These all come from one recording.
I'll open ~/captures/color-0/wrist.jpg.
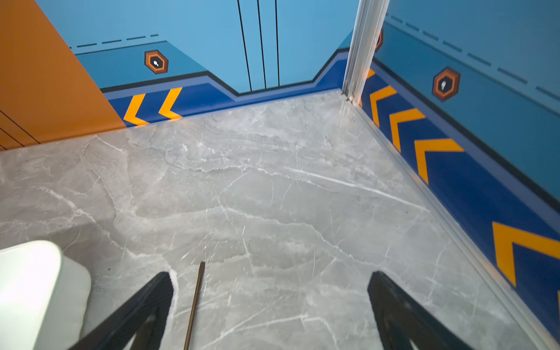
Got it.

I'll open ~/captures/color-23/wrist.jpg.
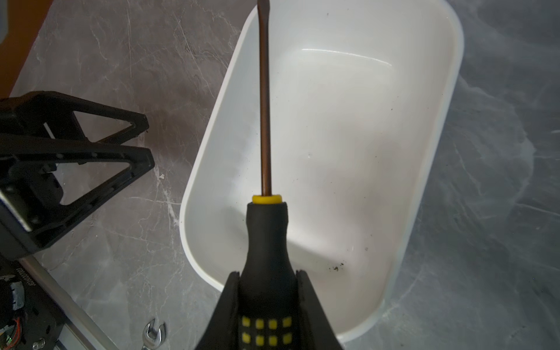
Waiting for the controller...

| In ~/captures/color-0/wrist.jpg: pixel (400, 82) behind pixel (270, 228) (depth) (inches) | 4 |
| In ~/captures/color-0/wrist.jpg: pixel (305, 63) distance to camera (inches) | 19 |
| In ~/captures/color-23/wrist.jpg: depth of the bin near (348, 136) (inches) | 8 |
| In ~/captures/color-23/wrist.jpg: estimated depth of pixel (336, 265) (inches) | 8 |
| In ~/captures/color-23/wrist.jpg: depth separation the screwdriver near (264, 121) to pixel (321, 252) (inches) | 4 |
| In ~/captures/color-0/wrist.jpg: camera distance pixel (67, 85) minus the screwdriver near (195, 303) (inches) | 7 |
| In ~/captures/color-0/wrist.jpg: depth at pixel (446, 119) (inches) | 12 |
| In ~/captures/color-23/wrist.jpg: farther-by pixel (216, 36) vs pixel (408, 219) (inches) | 6 |
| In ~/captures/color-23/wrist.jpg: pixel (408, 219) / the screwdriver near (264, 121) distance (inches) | 4 |
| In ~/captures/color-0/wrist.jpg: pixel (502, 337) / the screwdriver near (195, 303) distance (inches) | 13 |
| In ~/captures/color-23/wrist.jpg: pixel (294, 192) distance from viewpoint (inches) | 8 |
